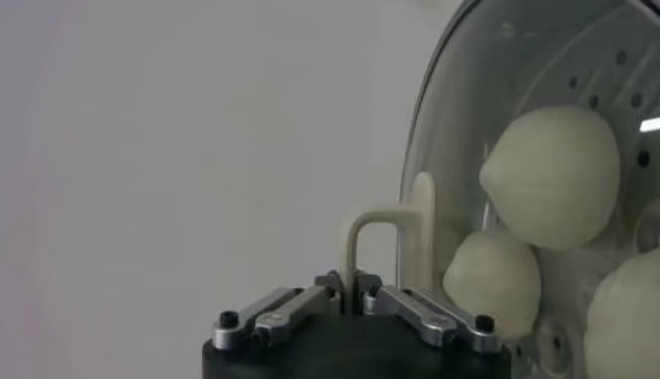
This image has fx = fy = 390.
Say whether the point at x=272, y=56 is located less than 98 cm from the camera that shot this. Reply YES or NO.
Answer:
YES
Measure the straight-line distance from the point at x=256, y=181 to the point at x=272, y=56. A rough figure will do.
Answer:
17 cm
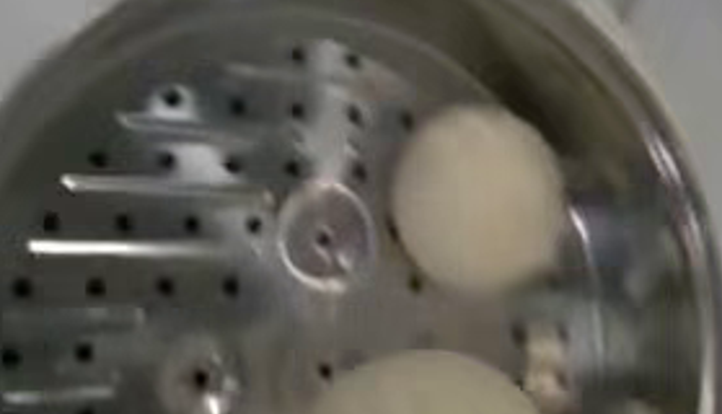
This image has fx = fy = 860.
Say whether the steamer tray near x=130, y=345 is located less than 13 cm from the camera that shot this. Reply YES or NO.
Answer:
NO
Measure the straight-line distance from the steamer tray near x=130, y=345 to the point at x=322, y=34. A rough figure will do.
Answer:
14 cm
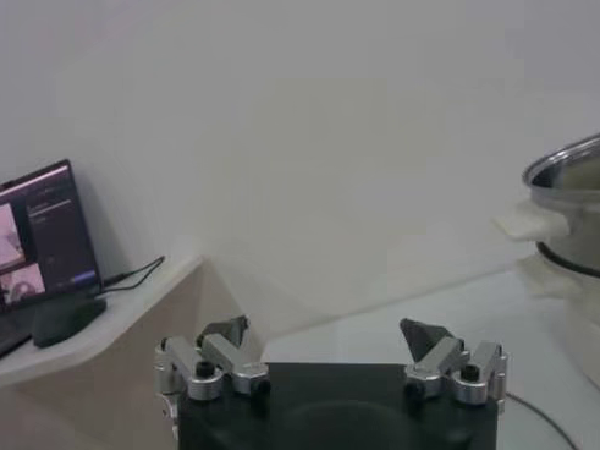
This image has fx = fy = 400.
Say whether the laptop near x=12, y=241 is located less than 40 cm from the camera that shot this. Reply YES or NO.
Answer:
NO
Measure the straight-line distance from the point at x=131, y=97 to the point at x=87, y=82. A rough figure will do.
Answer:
9 cm
